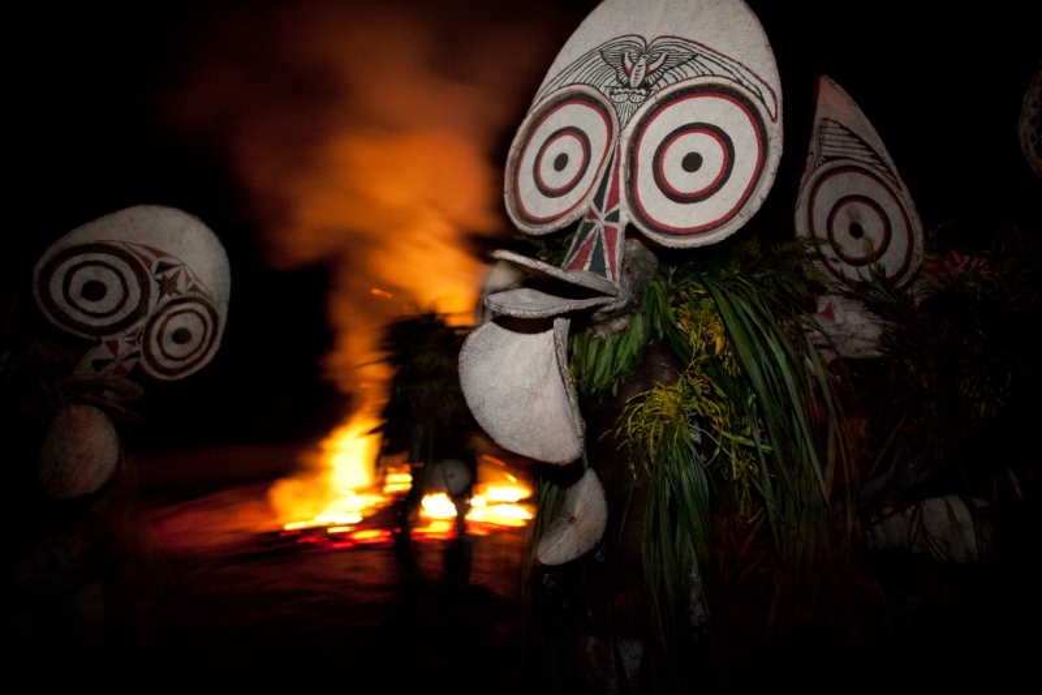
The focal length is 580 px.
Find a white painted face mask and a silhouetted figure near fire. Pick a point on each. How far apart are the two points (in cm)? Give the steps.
White painted face mask: pixel (126, 324), depth ≈ 227.8 cm
Silhouetted figure near fire: pixel (430, 428), depth ≈ 339.4 cm
Difference in the image plane ≈ 117.2 cm
Depth difference = 339.4 - 227.8 = 111.6 cm
Distance = √(difference in the image plane² + depth difference²) = √(117.2² + 111.6²) = 161.8 cm
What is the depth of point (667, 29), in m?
1.78
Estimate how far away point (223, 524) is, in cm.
289.2
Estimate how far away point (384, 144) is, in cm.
315.5
